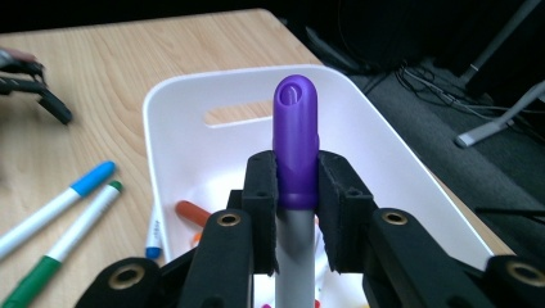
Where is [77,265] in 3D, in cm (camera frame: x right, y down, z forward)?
(-18.0, 10.3, 25.6)

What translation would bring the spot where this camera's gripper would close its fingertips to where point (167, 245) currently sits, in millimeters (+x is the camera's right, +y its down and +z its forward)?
(-59, 38, 21)

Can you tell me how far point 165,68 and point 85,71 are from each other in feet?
0.362

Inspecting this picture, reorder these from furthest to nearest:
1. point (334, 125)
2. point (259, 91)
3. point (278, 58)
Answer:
point (278, 58) → point (334, 125) → point (259, 91)

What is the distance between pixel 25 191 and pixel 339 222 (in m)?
0.346

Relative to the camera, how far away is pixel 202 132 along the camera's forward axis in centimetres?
26.9

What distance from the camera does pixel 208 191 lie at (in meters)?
0.321

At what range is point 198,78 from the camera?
8.63 inches

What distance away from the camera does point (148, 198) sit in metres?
0.308

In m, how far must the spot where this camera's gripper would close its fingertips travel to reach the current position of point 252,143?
0.202

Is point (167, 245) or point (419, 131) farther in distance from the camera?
point (419, 131)

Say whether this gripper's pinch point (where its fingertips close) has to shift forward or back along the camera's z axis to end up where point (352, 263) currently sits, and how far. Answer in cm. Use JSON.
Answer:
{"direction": "back", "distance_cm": 3.4}

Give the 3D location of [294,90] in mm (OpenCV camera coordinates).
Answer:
(8, -23, 102)

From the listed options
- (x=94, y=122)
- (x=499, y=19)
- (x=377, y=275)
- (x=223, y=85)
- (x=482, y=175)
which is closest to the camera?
(x=377, y=275)

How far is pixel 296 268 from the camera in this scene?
99 millimetres

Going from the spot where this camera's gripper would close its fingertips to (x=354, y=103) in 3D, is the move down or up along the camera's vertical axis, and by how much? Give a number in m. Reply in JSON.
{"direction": "up", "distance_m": 0.053}

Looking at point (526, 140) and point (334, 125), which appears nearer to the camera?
point (334, 125)

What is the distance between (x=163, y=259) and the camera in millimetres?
270

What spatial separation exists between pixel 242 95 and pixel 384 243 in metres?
0.211

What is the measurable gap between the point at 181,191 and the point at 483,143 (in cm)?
177.8

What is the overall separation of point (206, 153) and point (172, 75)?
206mm

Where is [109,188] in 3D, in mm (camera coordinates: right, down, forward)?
(-169, 36, 290)

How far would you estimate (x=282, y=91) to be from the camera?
106 mm

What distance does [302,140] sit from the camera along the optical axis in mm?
98

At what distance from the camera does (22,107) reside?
1.140ft

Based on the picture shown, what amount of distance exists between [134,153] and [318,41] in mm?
1497

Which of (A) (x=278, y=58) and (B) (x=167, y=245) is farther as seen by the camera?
(A) (x=278, y=58)
